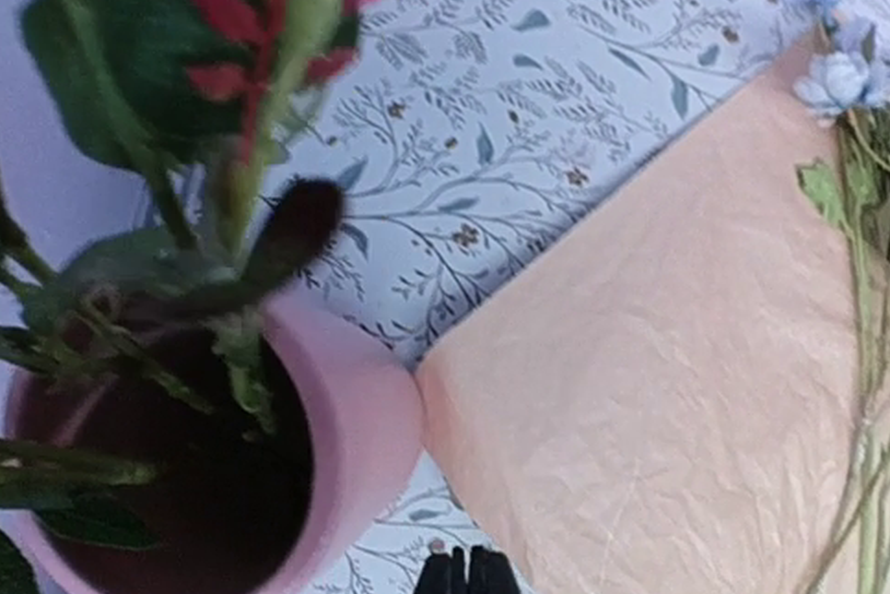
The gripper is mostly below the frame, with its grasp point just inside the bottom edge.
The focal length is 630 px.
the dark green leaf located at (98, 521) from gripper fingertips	8.8 cm
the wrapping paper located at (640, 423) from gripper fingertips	30.5 cm
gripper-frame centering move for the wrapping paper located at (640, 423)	right 10.9 cm and down 16.6 cm
